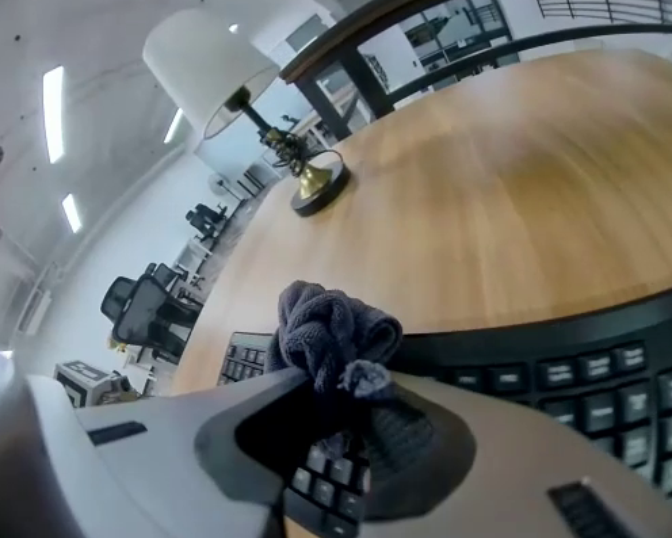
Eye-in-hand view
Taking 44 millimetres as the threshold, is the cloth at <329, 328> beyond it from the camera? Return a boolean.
true
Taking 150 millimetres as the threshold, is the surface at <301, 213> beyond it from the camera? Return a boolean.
true
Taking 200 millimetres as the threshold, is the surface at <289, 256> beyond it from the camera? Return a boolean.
true
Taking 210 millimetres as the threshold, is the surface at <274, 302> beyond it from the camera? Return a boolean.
true
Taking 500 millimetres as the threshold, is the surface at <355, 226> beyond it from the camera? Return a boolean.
false
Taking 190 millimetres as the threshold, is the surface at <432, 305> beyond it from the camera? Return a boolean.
false
